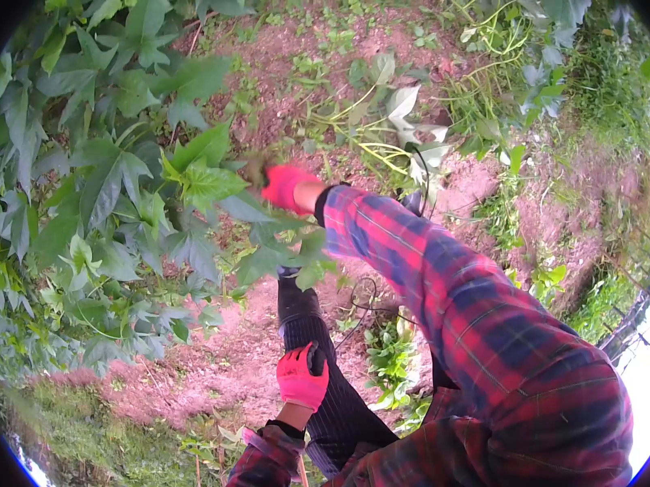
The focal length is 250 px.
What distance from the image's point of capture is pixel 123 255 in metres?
0.289

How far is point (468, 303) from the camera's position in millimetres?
182

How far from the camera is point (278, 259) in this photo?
0.463 metres

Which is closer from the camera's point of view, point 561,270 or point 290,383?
point 290,383

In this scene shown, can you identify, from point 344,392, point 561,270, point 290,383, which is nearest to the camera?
point 290,383

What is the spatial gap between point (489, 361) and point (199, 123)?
1.170 ft

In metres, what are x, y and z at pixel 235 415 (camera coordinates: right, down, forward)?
(-0.494, 0.935, 1.055)

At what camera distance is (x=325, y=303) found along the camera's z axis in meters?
0.938

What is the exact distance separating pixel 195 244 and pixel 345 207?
247 millimetres

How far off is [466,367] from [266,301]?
853 mm

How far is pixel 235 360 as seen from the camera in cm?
100.2

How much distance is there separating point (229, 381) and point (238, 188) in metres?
1.141

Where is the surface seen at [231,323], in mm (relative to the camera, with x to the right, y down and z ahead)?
(-394, 333, 958)

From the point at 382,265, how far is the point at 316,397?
29.6 centimetres

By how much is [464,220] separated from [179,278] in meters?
1.028

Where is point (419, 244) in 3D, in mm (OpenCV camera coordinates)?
(93, 1, 234)

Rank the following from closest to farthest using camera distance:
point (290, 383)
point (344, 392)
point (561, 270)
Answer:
point (290, 383) < point (344, 392) < point (561, 270)

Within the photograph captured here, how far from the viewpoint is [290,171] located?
1.314 feet

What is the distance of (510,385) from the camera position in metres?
0.115

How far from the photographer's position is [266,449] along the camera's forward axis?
0.275 metres

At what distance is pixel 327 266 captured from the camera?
0.537 m
